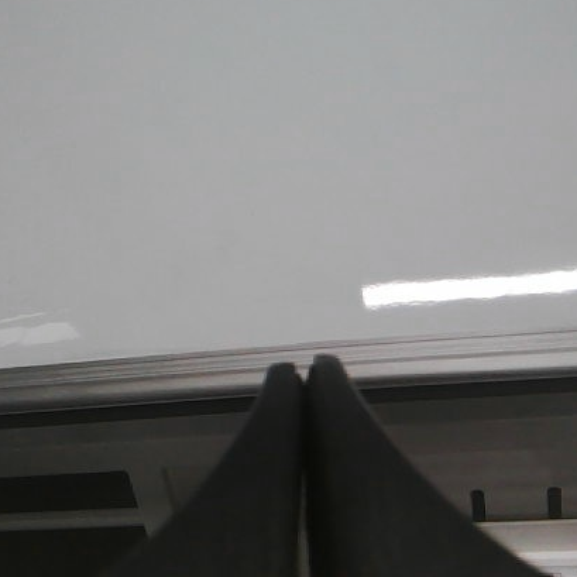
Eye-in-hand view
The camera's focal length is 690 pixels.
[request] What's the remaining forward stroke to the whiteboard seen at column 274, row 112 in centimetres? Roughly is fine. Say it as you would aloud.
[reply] twenty-four centimetres
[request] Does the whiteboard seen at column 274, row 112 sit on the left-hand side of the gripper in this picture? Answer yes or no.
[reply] yes
